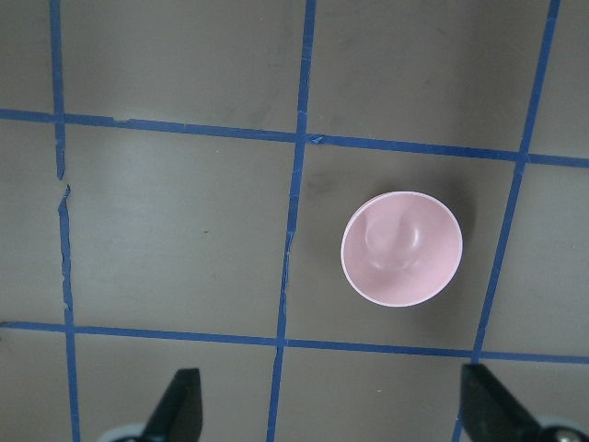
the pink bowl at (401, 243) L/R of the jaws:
right
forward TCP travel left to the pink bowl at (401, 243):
310 mm
